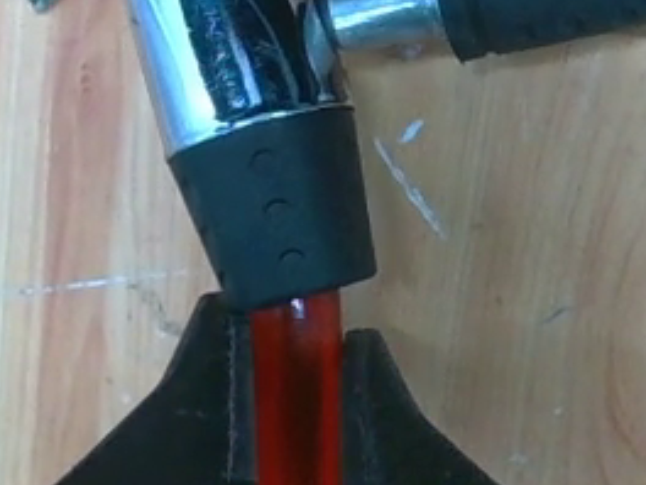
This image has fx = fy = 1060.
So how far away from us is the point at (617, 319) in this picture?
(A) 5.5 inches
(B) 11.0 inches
A
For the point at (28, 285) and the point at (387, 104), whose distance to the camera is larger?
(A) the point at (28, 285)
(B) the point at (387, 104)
A
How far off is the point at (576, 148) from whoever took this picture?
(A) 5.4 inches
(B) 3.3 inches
A
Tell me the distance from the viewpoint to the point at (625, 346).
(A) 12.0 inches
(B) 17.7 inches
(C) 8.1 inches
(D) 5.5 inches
D
